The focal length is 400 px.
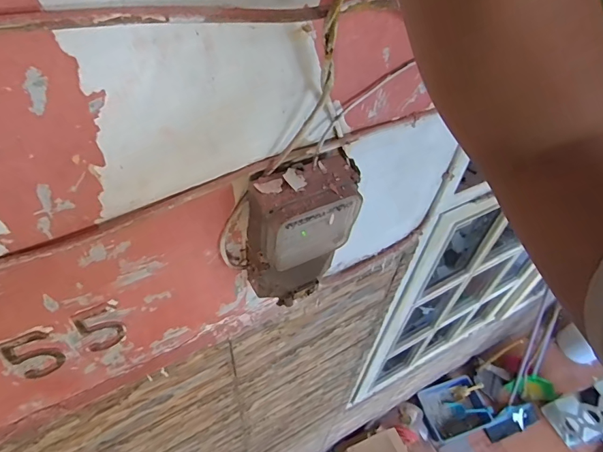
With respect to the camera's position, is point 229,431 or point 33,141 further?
point 229,431

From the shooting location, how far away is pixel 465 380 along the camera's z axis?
97.12 inches

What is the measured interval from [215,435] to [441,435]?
68.69 inches

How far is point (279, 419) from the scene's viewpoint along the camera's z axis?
1.29 meters

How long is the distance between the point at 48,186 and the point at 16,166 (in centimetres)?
3.0

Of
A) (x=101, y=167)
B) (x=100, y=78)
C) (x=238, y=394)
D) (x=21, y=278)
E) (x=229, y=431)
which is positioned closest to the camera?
(x=100, y=78)

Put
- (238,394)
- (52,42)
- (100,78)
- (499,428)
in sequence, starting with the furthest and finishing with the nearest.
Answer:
(499,428)
(238,394)
(100,78)
(52,42)

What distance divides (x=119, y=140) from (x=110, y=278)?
190 millimetres

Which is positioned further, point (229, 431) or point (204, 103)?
point (229, 431)

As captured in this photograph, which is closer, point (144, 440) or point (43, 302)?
point (43, 302)

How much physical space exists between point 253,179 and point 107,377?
395 millimetres

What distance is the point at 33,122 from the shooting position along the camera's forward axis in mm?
313

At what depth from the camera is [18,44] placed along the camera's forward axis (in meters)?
0.27

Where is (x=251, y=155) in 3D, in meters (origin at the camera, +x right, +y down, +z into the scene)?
(-0.057, -0.080, 0.455)

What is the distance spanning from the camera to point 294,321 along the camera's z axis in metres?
0.79

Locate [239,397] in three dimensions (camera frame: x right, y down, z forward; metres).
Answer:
(-0.146, 0.404, 0.938)

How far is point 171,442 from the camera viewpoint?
0.90 meters

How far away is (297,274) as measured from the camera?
0.62 m

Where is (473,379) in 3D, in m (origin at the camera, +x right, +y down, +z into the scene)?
(1.060, 0.949, 2.467)

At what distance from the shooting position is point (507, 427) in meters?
2.24

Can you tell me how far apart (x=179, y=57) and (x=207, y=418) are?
2.783ft

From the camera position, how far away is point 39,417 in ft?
1.92

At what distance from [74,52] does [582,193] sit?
34.2 cm
